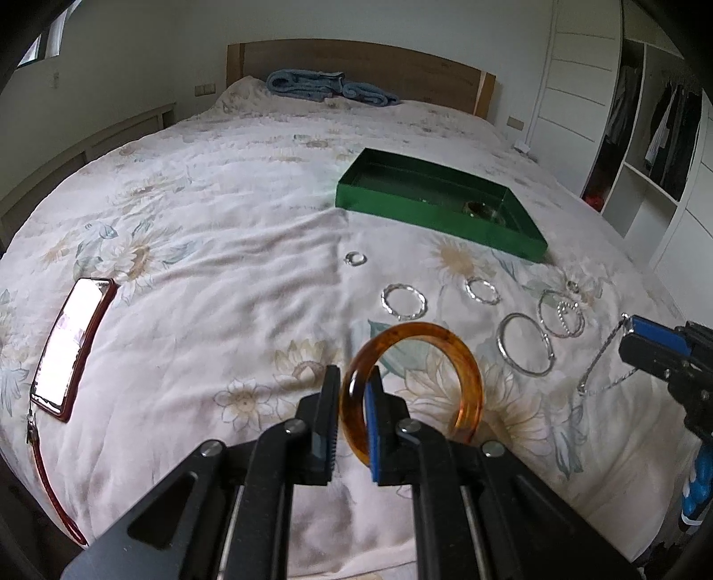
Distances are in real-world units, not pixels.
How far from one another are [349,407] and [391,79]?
1.922m

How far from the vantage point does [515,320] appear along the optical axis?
23.5 centimetres

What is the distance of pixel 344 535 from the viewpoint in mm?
119

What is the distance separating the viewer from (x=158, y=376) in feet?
0.519

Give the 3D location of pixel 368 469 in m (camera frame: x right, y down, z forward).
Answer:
(0.009, 0.102, 0.143)

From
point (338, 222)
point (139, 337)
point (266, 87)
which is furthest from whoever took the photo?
point (266, 87)

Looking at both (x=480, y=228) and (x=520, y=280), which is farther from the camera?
(x=480, y=228)

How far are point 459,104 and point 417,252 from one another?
6.163ft

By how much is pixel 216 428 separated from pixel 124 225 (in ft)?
1.048

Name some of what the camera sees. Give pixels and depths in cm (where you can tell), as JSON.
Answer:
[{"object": "blue towel", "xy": [330, 87], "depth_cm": 114.6}, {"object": "floral quilt", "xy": [223, 223], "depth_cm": 28.6}, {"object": "watch band", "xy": [602, 357]}, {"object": "green box", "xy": [446, 210], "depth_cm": 30.8}, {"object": "red-edged case", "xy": [71, 344]}, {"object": "amber bangle", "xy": [464, 357]}]

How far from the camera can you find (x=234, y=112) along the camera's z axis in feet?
3.321

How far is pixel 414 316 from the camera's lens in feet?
0.737

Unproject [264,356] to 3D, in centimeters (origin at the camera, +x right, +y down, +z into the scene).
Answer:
(-6.3, 3.9, 18.5)

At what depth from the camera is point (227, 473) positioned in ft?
0.206

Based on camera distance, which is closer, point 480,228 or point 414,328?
point 414,328

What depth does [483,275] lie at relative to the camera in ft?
0.903

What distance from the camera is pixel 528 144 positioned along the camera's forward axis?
5.443ft

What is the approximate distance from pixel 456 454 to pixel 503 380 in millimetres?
151
